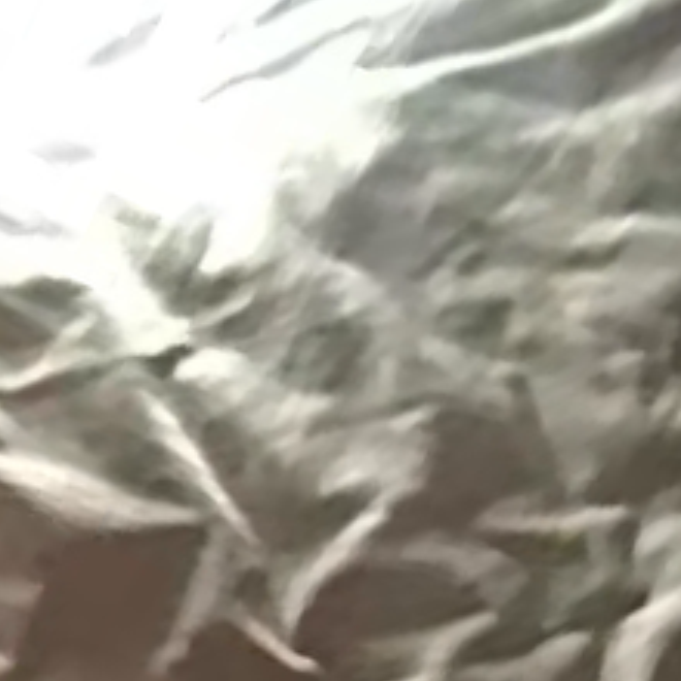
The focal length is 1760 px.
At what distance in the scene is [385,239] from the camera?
0.578 metres

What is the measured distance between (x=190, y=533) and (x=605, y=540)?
0.128 meters

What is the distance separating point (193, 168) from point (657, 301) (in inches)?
6.23

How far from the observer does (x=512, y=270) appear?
0.582 metres

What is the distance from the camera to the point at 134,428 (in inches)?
21.21

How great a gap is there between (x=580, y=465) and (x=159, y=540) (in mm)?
134

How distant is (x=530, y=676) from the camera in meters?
0.521

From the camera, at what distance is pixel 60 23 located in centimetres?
61.7

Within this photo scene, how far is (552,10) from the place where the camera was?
0.626m

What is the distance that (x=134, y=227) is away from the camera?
574 mm

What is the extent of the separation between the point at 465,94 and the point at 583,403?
117 mm

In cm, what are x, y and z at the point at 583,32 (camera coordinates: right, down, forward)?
(8.4, -10.7, 62.1)

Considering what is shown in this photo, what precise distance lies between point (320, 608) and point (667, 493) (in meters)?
0.114

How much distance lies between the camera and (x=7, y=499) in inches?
20.74

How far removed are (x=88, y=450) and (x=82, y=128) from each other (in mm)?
119

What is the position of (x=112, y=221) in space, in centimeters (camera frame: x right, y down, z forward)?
(-7.4, -3.9, 57.5)

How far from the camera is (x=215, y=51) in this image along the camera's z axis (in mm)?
600

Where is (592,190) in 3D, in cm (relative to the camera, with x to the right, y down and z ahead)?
(8.5, -5.0, 59.6)
